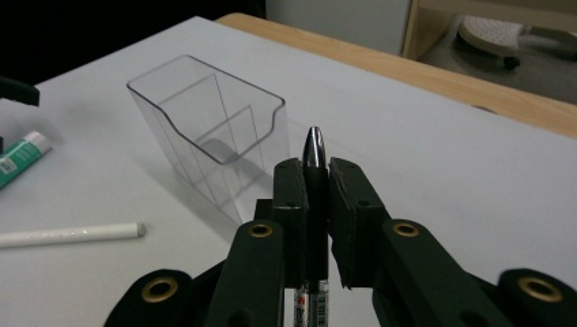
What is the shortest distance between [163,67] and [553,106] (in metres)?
0.439

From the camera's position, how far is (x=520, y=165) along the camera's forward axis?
27.4cm

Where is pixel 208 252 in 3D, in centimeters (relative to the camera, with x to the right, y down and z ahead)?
(-6.4, 7.3, 24.0)

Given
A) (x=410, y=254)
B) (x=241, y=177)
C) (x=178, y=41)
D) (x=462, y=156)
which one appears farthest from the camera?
(x=178, y=41)

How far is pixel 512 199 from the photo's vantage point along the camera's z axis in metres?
0.250

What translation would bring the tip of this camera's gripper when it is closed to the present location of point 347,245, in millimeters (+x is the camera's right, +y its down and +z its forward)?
(7, 15, -36)

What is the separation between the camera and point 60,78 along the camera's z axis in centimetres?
48.0

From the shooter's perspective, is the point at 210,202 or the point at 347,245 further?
the point at 210,202

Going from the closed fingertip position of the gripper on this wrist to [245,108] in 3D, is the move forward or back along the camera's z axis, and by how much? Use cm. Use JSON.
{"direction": "forward", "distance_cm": 12.2}

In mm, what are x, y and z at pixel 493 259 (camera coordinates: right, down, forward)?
(152, 71, 217)

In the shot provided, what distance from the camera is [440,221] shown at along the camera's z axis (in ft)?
0.793

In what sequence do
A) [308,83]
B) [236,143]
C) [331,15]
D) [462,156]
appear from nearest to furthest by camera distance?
1. [236,143]
2. [462,156]
3. [308,83]
4. [331,15]

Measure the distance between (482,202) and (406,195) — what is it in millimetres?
62

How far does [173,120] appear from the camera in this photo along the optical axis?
26.2cm

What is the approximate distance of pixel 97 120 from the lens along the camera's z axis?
0.386m

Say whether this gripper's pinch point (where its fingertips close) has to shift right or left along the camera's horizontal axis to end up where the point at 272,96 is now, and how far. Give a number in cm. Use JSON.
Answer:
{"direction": "left", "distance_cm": 1.9}

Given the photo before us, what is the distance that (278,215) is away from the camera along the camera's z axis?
0.075m

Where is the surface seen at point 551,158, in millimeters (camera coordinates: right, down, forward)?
(249, -4, 277)

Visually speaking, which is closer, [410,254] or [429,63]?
[410,254]

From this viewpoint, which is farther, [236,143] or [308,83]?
[308,83]

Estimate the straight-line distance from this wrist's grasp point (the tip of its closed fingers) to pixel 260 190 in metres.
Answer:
0.118

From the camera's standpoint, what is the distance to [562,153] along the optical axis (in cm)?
28.0

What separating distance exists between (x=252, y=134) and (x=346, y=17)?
58.61 inches

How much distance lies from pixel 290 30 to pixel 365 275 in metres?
0.574

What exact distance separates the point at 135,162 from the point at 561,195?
0.406 metres

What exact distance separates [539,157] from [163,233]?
0.354 m

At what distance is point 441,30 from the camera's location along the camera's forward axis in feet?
5.539
